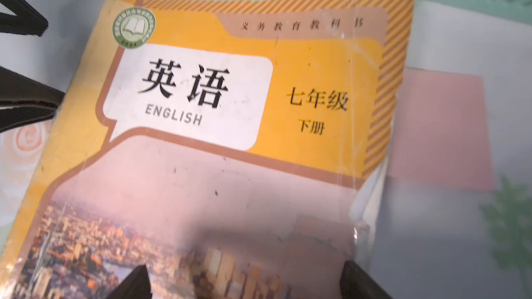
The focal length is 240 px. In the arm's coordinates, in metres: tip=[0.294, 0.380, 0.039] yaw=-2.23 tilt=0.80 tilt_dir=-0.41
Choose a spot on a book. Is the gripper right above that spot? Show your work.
Book: at (208, 156)
Spot straight below the gripper: (245, 262)
Error right in the image ≈ -0.019 m
Error up in the image ≈ 0.046 m
Image right, in the arm's axes = (cos(yaw), sin(yaw)) = (cos(-2.23), sin(-2.23)) = (-0.612, -0.790)
Image up, in the arm's axes = (-sin(yaw), cos(yaw)) = (0.790, -0.612)
Move = error right × image right + error up × image up = -0.019 × (-0.612, -0.790) + 0.046 × (0.790, -0.612) = (0.048, -0.013) m
Goal = tip + move = (0.294, 0.380) + (0.048, -0.013) = (0.342, 0.367) m
Length of the move = √(0.048² + (-0.013)²) = 0.050 m
Lined up (within 0.02 m)? 0.050 ≥ 0.02, so no
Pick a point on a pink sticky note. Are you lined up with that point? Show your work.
Pink sticky note: at (439, 130)
Spot straight below the gripper: (245, 262)
Error right in the image ≈ 0.091 m
Error up in the image ≈ 0.055 m
Image right, in the arm's axes = (cos(yaw), sin(yaw)) = (cos(-2.23), sin(-2.23)) = (-0.612, -0.790)
Image up, in the arm's axes = (-sin(yaw), cos(yaw)) = (0.790, -0.612)
Move = error right × image right + error up × image up = 0.091 × (-0.612, -0.790) + 0.055 × (0.790, -0.612) = (-0.012, -0.106) m
Goal = tip + move = (0.294, 0.380) + (-0.012, -0.106) = (0.282, 0.274) m
Length of the move = √((-0.012)² + (-0.106)²) = 0.107 m
Lined up (within 0.02 m)? 0.107 ≥ 0.02, so no
